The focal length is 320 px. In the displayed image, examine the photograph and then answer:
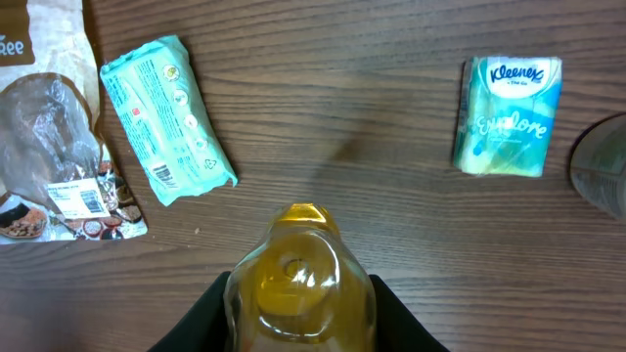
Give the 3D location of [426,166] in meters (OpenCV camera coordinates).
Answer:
(0.090, -0.006, 0.244)

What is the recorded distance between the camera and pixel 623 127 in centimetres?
19.1

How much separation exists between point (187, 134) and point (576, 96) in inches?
11.02

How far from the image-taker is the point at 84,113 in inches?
10.70

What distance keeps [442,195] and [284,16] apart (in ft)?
0.599

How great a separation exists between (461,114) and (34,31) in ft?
1.109

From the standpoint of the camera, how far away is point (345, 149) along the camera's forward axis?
0.253 metres

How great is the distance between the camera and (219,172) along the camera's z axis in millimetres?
262

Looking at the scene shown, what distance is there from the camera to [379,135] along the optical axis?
24.5cm

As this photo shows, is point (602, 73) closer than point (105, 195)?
Yes

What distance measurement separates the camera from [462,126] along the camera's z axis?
21.7 centimetres

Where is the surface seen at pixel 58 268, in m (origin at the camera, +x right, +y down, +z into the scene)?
(-0.289, 0.108, 0.360)

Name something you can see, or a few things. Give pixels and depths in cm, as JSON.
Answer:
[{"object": "small Kleenex pack", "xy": [509, 115], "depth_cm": 19.8}, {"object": "bottle", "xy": [297, 279], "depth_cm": 7.3}]

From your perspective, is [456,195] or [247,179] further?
[247,179]

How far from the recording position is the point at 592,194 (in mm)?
197

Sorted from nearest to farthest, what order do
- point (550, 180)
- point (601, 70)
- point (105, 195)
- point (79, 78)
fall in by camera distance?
1. point (601, 70)
2. point (550, 180)
3. point (79, 78)
4. point (105, 195)

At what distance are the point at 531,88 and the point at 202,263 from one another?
1.000ft

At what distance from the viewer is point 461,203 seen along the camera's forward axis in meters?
0.246
